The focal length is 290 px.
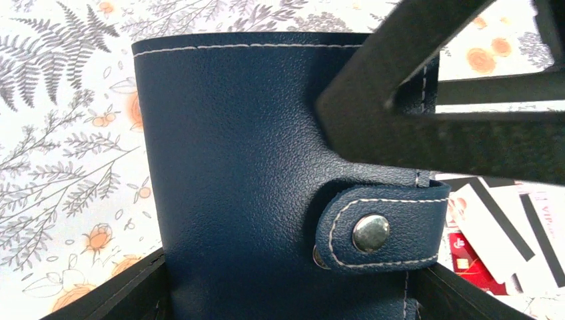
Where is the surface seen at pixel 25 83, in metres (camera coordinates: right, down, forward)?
(-0.229, -0.067, 0.253)

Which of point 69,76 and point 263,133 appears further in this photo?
point 69,76

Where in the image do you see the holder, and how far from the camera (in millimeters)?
(252, 167), 67 millimeters

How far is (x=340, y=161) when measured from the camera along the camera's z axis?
68mm

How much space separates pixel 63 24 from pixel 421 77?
1.110 feet

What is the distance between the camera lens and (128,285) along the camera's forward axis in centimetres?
6.7

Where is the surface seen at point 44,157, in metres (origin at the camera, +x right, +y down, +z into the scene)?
(-0.199, -0.001, 0.237)

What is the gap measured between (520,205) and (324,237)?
31.7 centimetres

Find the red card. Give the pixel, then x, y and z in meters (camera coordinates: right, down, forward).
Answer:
(469, 257), at (0.172, 0.091, 0.265)

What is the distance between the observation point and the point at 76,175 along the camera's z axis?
0.237 metres

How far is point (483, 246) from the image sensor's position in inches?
10.48

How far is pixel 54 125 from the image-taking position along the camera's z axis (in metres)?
0.246

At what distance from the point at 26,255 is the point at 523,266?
421mm

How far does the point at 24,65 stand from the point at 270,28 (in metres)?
0.231

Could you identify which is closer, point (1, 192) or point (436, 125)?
point (436, 125)

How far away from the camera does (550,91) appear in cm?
10.5

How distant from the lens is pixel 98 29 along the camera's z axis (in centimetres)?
27.7

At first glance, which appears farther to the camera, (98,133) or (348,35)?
(98,133)

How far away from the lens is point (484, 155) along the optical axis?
47 millimetres
